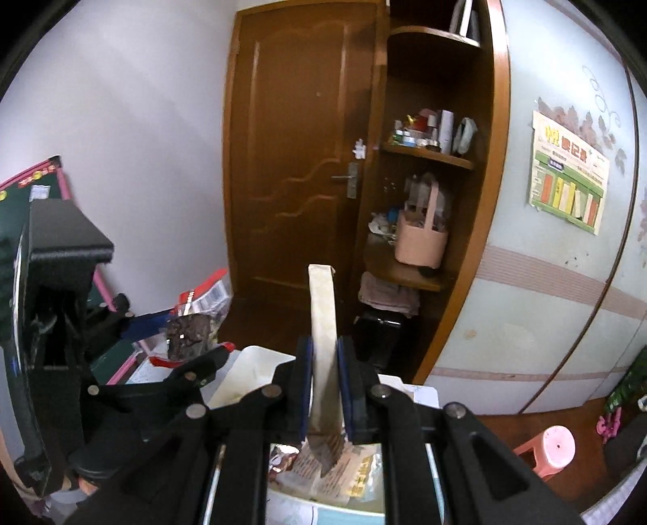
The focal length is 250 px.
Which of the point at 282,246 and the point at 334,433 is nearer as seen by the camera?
the point at 334,433

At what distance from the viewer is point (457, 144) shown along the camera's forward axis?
0.607 m

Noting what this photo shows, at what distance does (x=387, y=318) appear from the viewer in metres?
1.079

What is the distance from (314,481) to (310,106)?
142.6cm

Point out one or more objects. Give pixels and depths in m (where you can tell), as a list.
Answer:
- flat tan paper packet (322, 307): 0.132 m
- pink stool (554, 448)

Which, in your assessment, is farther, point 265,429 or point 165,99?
point 165,99

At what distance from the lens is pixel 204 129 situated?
3.429ft

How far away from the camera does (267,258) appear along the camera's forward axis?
156.3 centimetres

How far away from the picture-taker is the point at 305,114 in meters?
1.092

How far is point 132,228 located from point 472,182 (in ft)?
4.128

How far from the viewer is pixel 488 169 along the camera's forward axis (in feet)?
1.619

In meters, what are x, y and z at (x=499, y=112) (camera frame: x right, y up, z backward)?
(0.455, 0.430, -0.406)

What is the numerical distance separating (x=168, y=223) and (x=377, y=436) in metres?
1.262

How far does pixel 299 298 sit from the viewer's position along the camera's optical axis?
64.45 inches

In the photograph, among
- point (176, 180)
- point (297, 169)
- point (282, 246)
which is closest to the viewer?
point (176, 180)

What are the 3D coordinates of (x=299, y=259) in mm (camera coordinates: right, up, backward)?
(-153, 111, -1514)

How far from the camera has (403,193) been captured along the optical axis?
116.1 centimetres

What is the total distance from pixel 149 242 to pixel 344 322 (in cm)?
122.2
